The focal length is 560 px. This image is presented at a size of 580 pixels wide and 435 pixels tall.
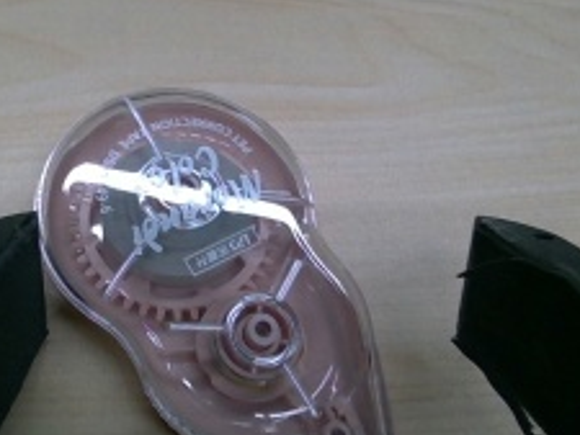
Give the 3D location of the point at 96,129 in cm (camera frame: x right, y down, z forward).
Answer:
(-4.0, -1.8, 11.2)

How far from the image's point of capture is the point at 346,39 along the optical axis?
151mm

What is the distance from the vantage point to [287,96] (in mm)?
138

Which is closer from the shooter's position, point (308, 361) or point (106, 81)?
point (308, 361)

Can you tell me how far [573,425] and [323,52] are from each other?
0.102 meters

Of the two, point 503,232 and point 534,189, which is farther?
point 534,189

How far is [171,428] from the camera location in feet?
0.321

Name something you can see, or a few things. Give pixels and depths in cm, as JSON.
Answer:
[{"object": "pink correction-tape dispenser", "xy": [212, 297], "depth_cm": 10.1}]

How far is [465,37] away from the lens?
16.1 centimetres

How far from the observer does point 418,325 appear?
11.9 centimetres

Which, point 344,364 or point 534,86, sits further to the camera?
point 534,86

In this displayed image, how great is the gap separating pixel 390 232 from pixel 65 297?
7.0 cm

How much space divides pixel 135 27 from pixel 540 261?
10.6 centimetres

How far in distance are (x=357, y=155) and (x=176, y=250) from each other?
0.171 feet

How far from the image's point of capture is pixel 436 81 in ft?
0.495

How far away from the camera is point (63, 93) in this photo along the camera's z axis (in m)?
0.124

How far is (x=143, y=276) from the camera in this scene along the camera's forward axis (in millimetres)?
101

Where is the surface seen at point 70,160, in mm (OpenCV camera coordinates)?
(-44, -12, 108)
